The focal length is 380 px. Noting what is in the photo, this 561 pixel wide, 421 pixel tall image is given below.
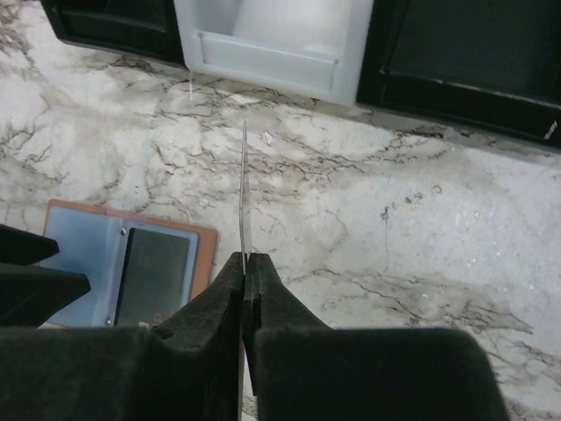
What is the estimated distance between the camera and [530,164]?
0.781ft

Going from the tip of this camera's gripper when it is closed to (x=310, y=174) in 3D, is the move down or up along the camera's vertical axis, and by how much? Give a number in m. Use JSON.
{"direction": "up", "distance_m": 0.044}

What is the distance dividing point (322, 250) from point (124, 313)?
0.16 meters

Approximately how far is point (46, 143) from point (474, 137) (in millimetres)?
342

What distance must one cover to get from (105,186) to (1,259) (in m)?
0.09

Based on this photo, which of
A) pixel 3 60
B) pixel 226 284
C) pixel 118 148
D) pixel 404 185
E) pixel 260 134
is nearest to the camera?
pixel 226 284

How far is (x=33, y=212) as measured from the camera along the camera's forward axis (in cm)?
32.8

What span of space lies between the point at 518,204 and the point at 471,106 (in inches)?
2.83

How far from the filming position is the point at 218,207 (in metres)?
0.29

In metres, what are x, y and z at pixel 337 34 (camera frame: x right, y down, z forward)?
(0.040, -0.125, 0.271)

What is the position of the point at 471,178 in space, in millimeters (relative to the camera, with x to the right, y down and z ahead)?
(121, -20, 246)

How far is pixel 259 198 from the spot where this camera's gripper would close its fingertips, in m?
0.13

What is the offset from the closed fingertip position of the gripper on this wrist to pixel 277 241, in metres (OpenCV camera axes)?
(0.010, 0.003, 0.124)

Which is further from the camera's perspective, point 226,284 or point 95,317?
point 95,317

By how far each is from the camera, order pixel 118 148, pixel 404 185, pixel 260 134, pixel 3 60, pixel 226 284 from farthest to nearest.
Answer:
pixel 3 60 > pixel 118 148 > pixel 260 134 > pixel 404 185 > pixel 226 284

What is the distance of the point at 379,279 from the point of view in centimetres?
25.5

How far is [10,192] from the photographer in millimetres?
336

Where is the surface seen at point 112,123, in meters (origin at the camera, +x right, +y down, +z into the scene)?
(-0.141, -0.073, 0.313)

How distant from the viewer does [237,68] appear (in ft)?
0.82

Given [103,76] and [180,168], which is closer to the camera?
[180,168]

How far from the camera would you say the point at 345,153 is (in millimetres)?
266

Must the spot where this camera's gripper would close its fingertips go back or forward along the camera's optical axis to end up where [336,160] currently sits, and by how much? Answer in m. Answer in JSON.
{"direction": "forward", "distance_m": 0.118}

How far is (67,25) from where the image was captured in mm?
284

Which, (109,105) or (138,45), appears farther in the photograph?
(109,105)

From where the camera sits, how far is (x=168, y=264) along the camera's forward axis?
0.932ft

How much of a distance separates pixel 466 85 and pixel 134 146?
242mm

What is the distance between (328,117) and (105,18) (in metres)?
0.17
